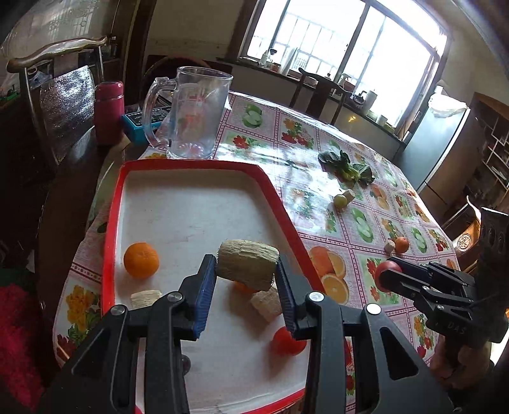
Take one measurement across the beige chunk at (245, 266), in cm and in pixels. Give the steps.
Physical span ≈ 2.7 cm
Edge pixels: (241, 282), (252, 241)
Apparent span = √((252 - 241)² + (282 - 241)²) = 42 px
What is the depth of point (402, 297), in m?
0.236
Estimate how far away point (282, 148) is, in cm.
42.1
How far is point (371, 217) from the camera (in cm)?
36.6
